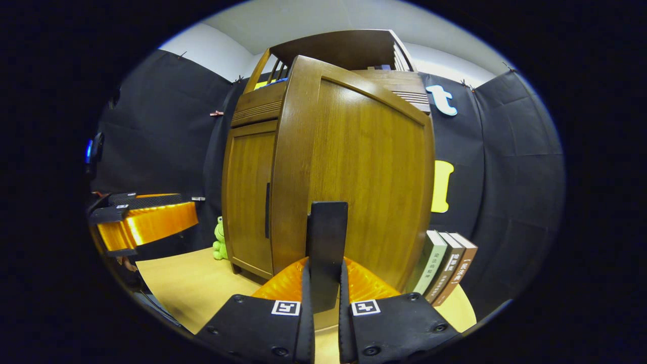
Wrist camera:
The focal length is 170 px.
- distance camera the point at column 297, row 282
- ~0.091 meters
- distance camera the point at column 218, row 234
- ~0.505 meters
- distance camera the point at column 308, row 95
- ~0.130 meters
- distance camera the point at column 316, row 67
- ~0.129 meters
